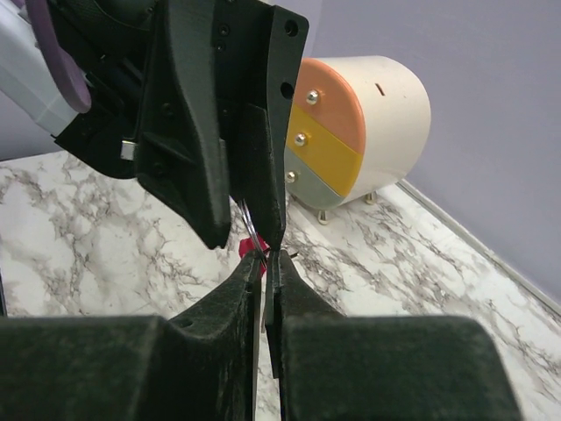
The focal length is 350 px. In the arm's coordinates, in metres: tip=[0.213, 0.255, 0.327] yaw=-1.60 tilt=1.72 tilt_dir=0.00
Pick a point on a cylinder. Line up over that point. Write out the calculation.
Cylinder: at (359, 126)
Spot straight below the gripper: (266, 254)
Gap right in the image ≈ 0.136 m
Gap up in the image ≈ 0.329 m
Image right, in the arm's axes = (cos(yaw), sin(yaw)) = (cos(-1.60), sin(-1.60)) = (-0.029, -1.000)
Image up, in the arm's axes = (-sin(yaw), cos(yaw)) = (1.000, -0.029)
Move = gap right × image right + gap up × image up = 0.136 × (-0.029, -1.000) + 0.329 × (1.000, -0.029) = (0.325, -0.146) m
Goal = tip + move = (0.213, 0.255) + (0.325, -0.146) = (0.538, 0.109) m
Distance to move = √(0.325² + (-0.146)²) = 0.356 m
Already lined up (within 0.02 m)? 0.356 ≥ 0.02, so no
